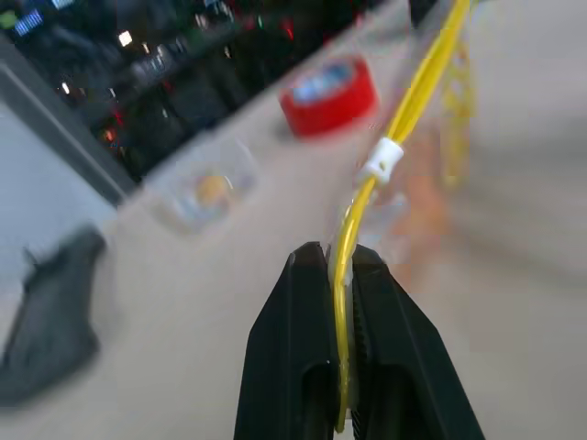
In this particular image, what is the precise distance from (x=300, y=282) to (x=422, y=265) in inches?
5.65

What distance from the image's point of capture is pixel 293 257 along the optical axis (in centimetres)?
7.9

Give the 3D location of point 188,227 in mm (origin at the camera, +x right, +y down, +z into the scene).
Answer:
(-99, 4, 344)

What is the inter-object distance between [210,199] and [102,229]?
0.513ft

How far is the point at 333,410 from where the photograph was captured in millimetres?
62

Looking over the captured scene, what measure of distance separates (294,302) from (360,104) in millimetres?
324

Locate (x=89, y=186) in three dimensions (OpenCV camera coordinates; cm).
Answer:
(-42.5, -7.8, 75.2)

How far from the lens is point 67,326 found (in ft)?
0.993

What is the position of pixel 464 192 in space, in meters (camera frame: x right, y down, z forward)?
(0.103, -0.019, 0.219)

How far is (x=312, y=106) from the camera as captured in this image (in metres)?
0.358

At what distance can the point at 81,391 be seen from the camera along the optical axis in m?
0.251

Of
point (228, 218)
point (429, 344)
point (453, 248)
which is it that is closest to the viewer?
point (429, 344)

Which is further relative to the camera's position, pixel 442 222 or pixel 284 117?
pixel 284 117

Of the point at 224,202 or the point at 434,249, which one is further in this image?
the point at 224,202

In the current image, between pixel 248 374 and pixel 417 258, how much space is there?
16.1 centimetres

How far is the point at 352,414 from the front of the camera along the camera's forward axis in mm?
66

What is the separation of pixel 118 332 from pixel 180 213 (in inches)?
5.17

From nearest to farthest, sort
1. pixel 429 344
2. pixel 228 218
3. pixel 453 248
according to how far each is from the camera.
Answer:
1. pixel 429 344
2. pixel 453 248
3. pixel 228 218

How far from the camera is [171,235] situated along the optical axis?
34.8 centimetres

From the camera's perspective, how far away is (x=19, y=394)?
27.7cm

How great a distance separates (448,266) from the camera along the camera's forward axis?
19.0 cm

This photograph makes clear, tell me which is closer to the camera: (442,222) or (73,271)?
(442,222)

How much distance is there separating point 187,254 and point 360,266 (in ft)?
0.863
